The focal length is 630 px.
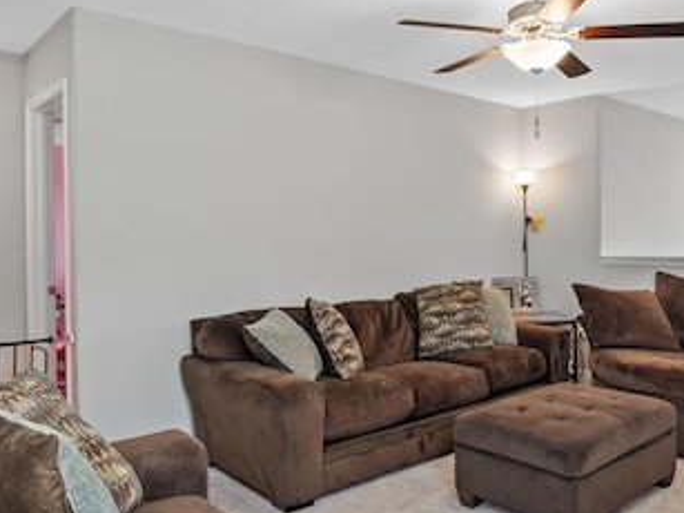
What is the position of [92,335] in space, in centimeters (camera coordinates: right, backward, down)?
(-125, -343, 41)

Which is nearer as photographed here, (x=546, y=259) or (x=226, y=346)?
(x=226, y=346)

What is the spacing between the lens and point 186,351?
3.77 metres

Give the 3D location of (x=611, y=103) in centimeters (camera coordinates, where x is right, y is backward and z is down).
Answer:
(236, -517, -133)

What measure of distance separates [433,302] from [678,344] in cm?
171

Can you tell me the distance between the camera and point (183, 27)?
3664 millimetres

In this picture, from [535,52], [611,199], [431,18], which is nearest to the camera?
[535,52]

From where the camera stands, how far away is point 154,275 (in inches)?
143

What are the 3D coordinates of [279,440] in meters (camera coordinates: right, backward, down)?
(-0.27, -2.96, 0.85)

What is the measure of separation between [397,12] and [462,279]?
102 inches

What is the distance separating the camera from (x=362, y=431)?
3223 mm

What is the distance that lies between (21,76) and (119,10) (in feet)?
4.42

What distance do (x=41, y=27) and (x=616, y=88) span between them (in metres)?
4.02

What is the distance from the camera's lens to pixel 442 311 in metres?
4.28

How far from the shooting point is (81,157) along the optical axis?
3371 millimetres

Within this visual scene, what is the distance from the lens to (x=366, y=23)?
348cm

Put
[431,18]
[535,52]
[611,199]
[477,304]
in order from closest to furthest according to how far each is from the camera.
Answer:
[535,52] < [431,18] < [477,304] < [611,199]

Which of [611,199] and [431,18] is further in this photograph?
[611,199]

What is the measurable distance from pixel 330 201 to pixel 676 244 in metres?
3.78

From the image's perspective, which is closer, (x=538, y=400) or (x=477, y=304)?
(x=538, y=400)

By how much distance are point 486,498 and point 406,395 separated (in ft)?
2.45

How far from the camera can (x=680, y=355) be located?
3876mm

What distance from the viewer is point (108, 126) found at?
3461 mm
